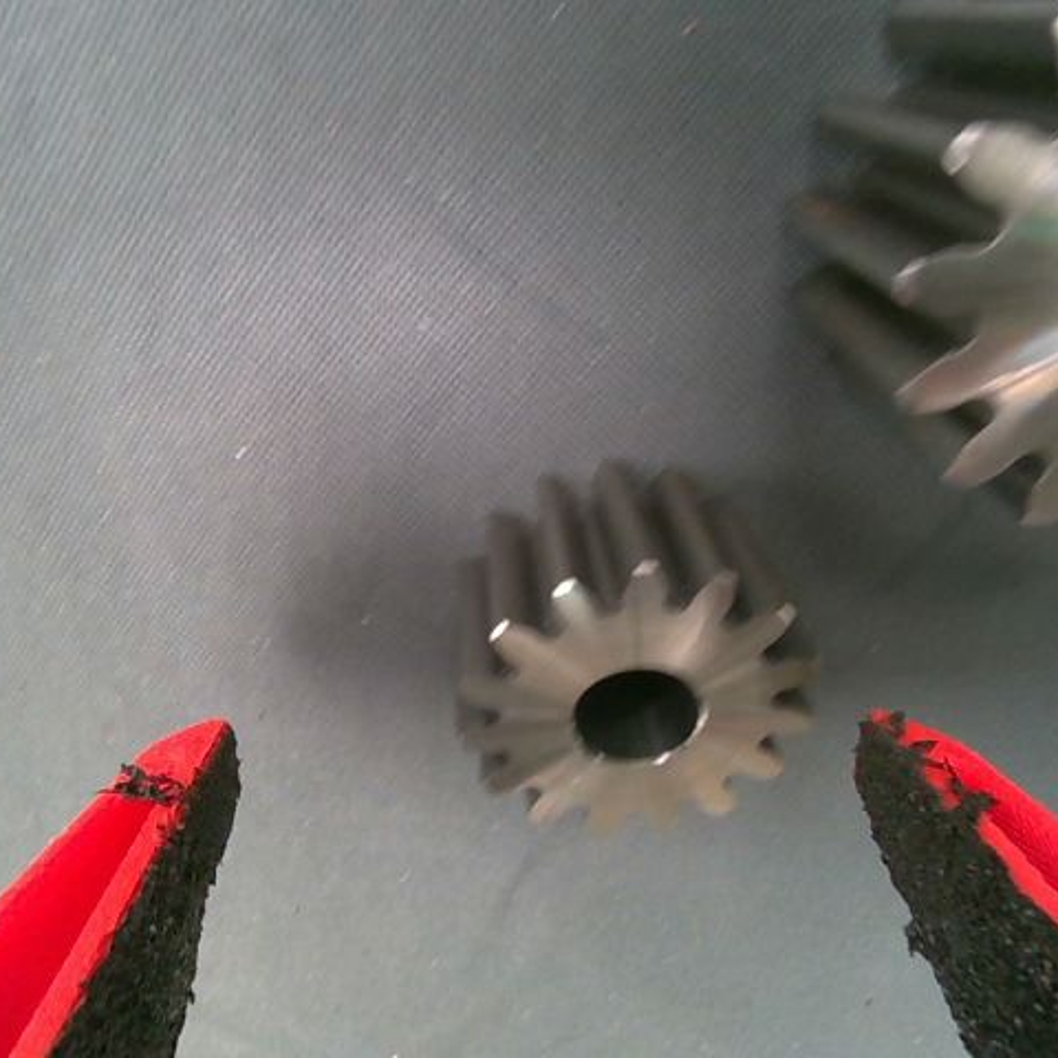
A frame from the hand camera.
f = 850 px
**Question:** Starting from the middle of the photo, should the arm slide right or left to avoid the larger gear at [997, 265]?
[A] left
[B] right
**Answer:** A

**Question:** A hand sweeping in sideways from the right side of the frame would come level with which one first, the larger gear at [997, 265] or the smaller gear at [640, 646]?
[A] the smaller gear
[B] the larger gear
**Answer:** B

